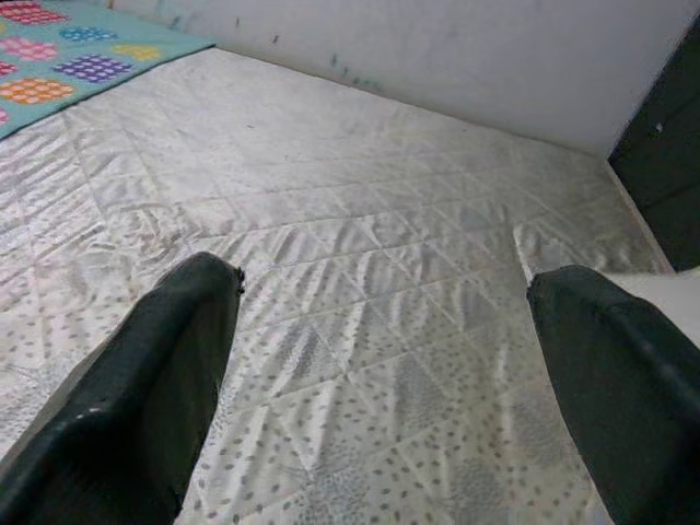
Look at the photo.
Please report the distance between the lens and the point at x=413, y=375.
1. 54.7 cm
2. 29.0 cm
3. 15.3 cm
1.
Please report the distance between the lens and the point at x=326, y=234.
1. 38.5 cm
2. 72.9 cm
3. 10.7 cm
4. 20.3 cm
2.
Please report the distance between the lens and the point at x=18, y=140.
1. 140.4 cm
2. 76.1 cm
2.
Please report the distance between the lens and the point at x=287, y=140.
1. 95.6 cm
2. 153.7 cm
1.
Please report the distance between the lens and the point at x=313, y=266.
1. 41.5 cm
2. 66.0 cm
2.
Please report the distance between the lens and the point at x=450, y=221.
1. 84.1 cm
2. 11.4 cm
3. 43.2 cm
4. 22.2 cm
1.
